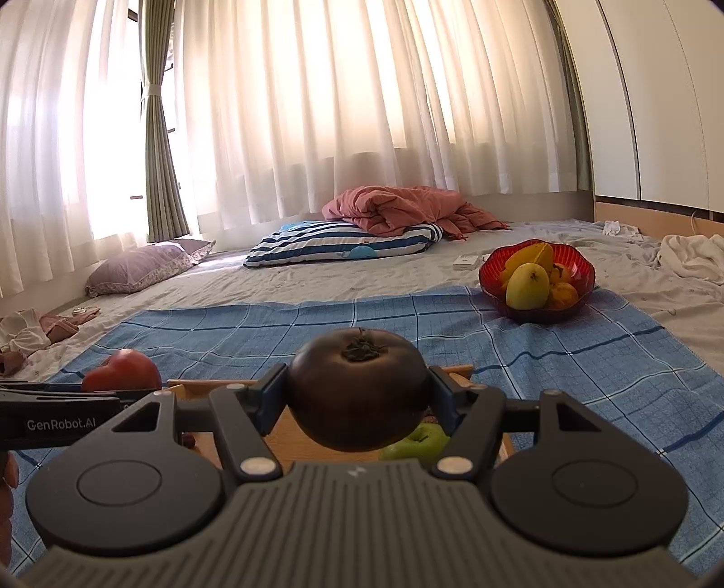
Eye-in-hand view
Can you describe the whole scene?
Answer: A black gripper is in front of a bed partly covered by a blue cloth with a line pattern, where there is a wooden tray and a red bowl of fruit. Farther back on the bed are a striped item, a bundled pinkish-red blanket and a pillow. Pale curtains hang over bright windows behind the bed, and white cabinet doors are on the right.
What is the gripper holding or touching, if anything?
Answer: A dark, round, tomato-like fruit.
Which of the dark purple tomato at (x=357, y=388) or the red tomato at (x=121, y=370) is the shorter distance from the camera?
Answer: the dark purple tomato
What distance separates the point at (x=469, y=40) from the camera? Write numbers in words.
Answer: one thousand three hundred two millimetres
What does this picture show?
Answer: A gripper's-eye view of a bedroom, with a dark round fruit between the jaws and more fruit on a bed behind it.
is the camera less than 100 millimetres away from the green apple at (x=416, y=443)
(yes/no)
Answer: no
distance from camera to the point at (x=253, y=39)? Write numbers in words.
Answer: one thousand three hundred sixty-two millimetres
